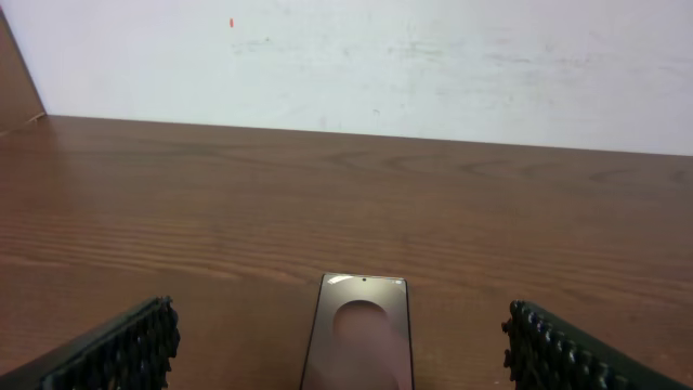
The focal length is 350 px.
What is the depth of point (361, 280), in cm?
31.6
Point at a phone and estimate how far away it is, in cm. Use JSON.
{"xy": [360, 346], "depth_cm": 26.8}
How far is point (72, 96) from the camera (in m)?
0.580
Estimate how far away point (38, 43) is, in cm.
53.7
